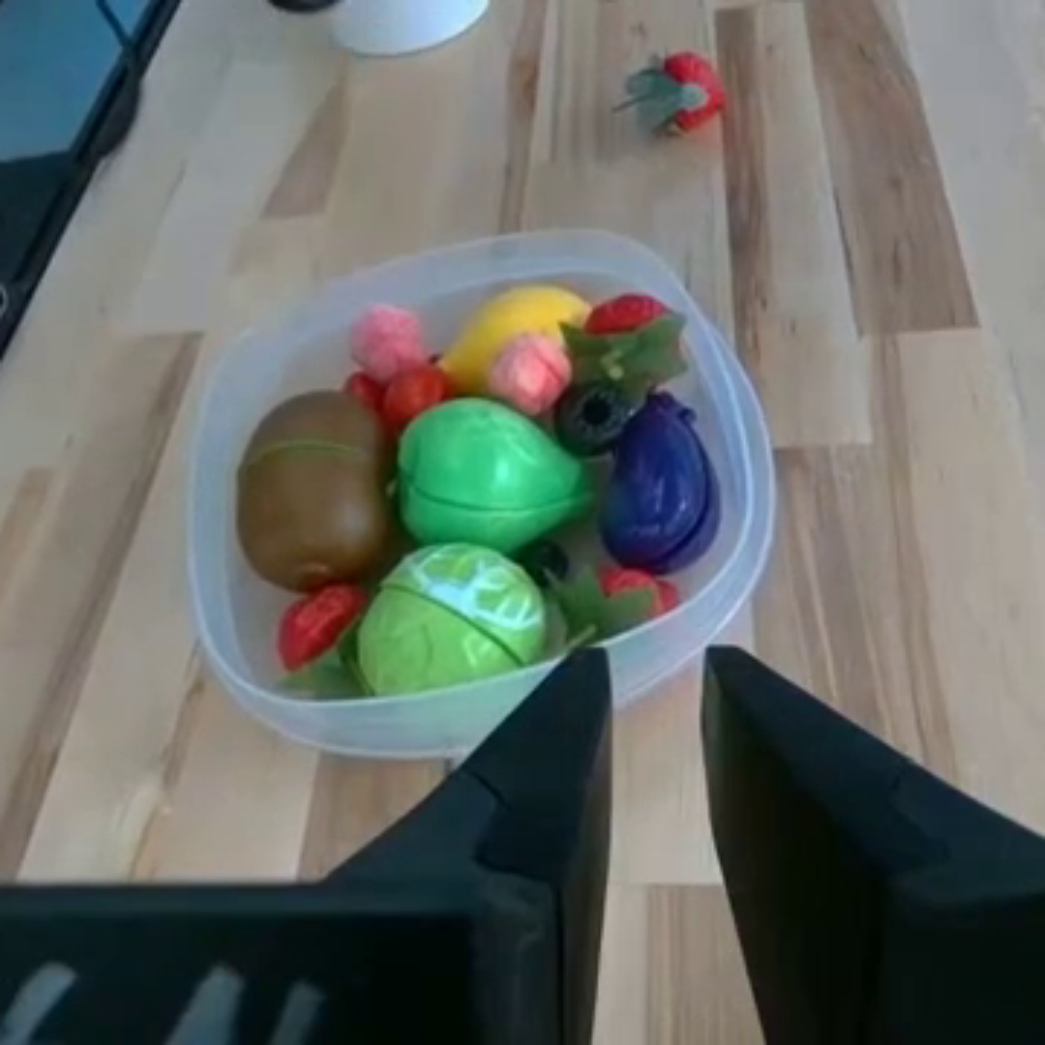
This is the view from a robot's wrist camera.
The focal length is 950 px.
(1) What would the smooth purple eggplant measure tip to tip? I need it in inches.
Solution: ~2.2 in
(2) Could a parallel gripper set to 0.6 in close around the smooth purple eggplant? (yes/no)
Solution: no
(3) Grasp planning: width of the toy produce @ [317, 518]? I need it in inches.
Solution: ~1.8 in
(4) what depth is the smooth purple eggplant at
I need it in inches.
Solution: ~10.9 in
